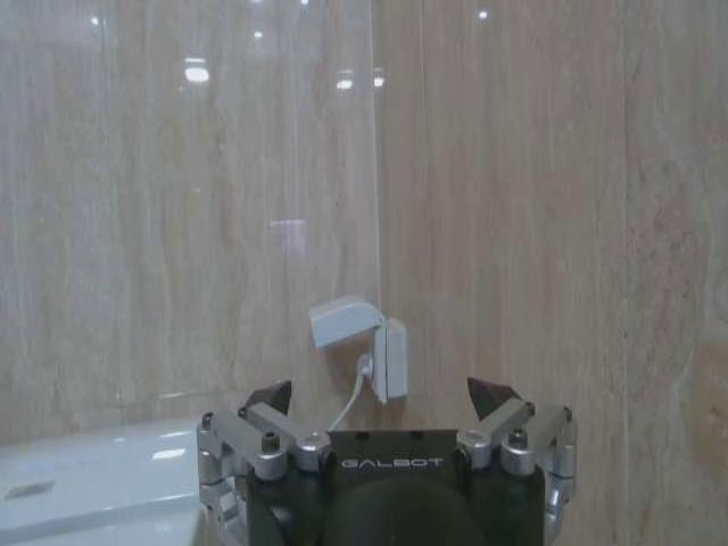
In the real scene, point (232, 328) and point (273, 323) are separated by 63 millimetres, point to point.
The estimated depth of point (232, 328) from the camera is 575 millimetres.
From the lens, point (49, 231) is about 531 millimetres away.
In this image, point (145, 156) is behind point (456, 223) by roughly 184 millimetres.
